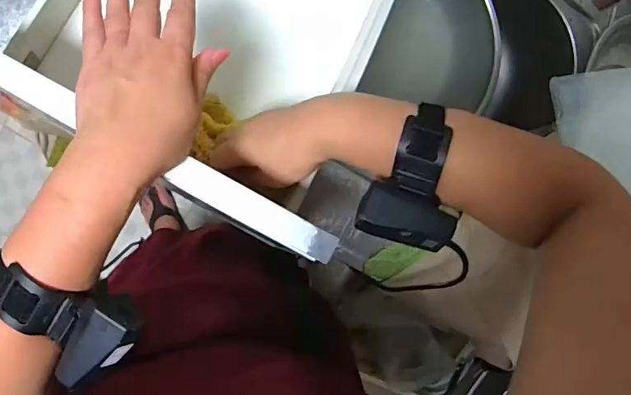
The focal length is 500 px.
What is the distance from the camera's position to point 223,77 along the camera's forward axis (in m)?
0.51

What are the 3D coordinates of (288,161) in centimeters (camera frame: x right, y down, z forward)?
(-2.1, -2.8, 39.0)

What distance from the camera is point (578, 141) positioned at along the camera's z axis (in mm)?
471

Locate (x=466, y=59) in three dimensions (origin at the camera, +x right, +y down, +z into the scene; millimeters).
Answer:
(221, -184, 670)

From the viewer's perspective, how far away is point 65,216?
0.26 meters

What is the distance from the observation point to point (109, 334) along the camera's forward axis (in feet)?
0.85

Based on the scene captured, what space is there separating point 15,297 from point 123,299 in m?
0.07

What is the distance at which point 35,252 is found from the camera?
25.7cm

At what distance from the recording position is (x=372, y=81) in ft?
2.38

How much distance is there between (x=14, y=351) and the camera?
25.2 cm

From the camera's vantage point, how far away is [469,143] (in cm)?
33.8

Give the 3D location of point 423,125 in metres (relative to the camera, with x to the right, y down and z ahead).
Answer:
(0.078, -0.049, 0.348)

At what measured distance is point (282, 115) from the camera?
396 mm
